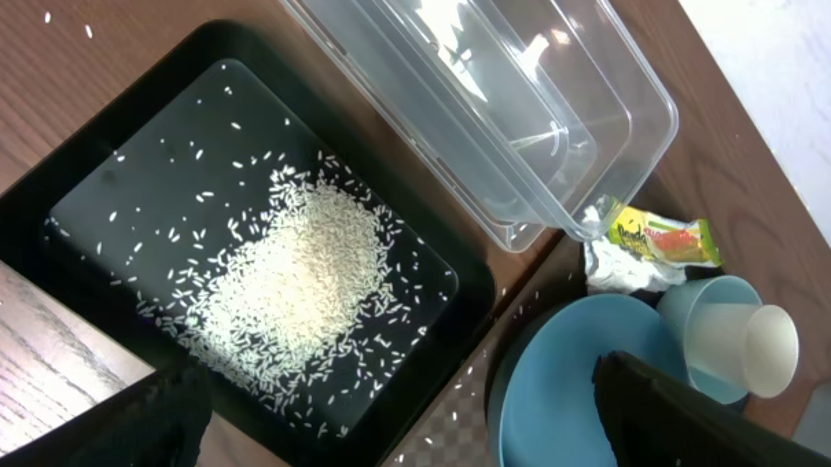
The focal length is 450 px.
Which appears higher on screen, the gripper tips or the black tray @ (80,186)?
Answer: The black tray @ (80,186).
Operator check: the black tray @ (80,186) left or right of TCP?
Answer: Left.
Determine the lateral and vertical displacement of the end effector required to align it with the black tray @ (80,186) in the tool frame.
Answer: Left by 19.5 cm, then down by 2.8 cm.
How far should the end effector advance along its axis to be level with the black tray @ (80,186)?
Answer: Approx. 18.1 cm.
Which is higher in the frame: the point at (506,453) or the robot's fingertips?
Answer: The robot's fingertips.
